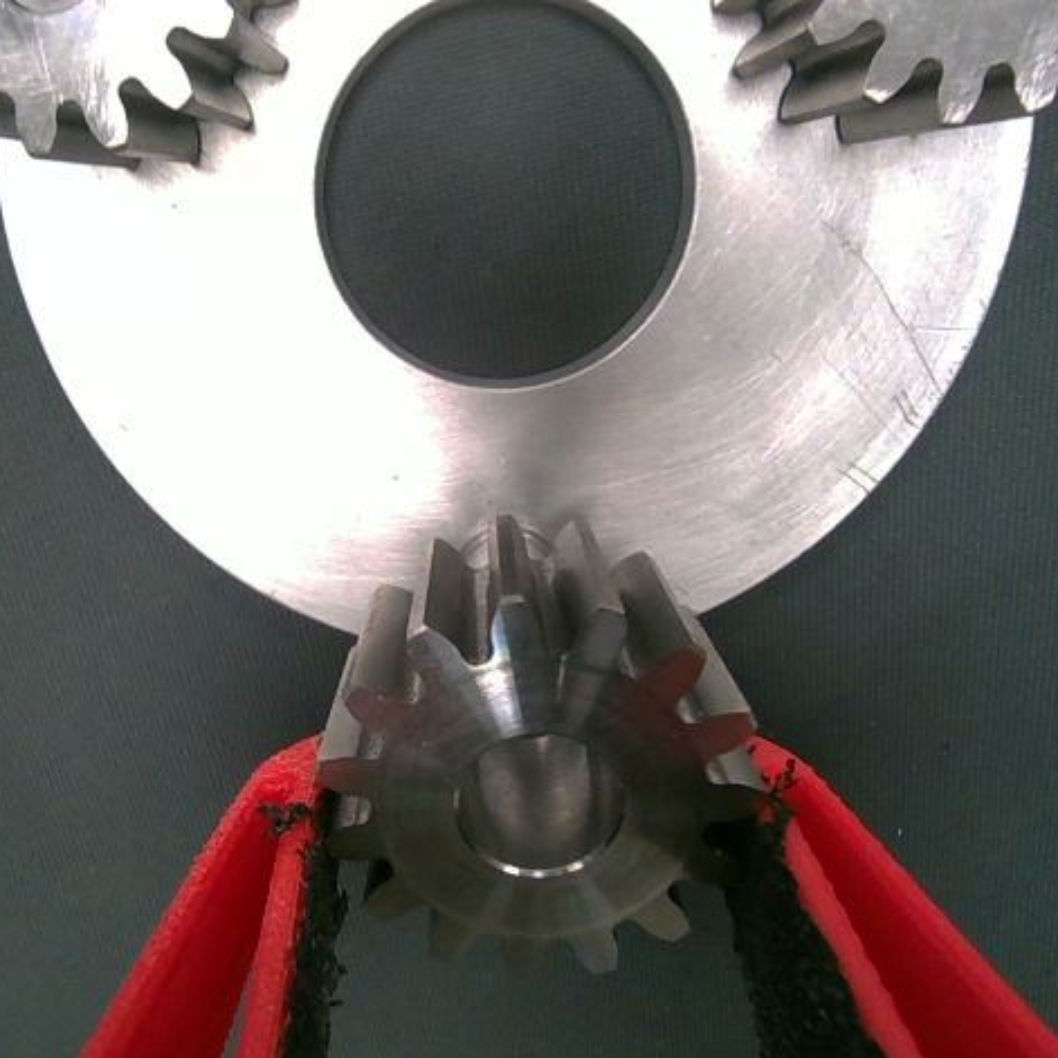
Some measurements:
1. After mirroring the image top-to-bottom, which would appear higher, the smaller gear located at (886, 66) or the larger gear located at (542, 724)?
the larger gear
2. Want the round metal plate located at (807, 338) closer to the image centre? Push it from which side, right or left?
right
3. Seen from the reverse side of a transparent slide of this photo, which side of the larger gear located at (542, 724) is the smaller gear located at (886, 66) on: right or left?
left
4. If a tool must reach the smaller gear located at (886, 66) from the side not facing the larger gear located at (542, 724), is that right or left, from the camera's view?
right
